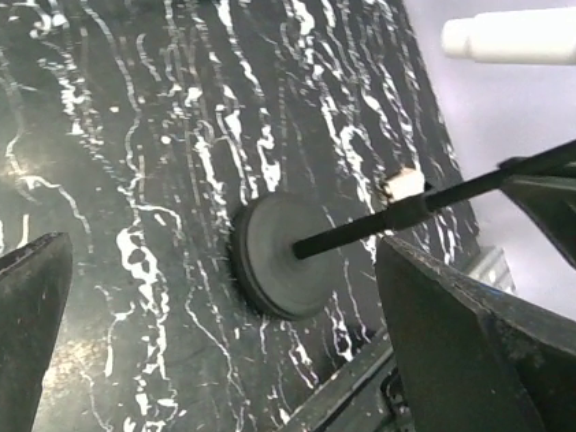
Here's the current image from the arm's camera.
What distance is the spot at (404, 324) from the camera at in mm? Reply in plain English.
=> The depth is 132 mm.
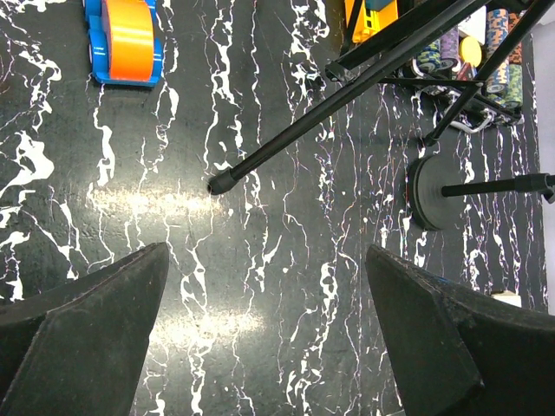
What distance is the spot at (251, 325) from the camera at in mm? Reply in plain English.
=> The depth is 353 mm.
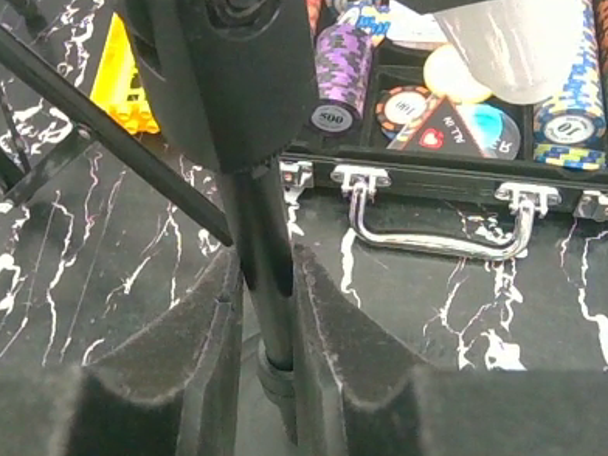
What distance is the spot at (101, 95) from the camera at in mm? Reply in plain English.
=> The depth is 428 mm.
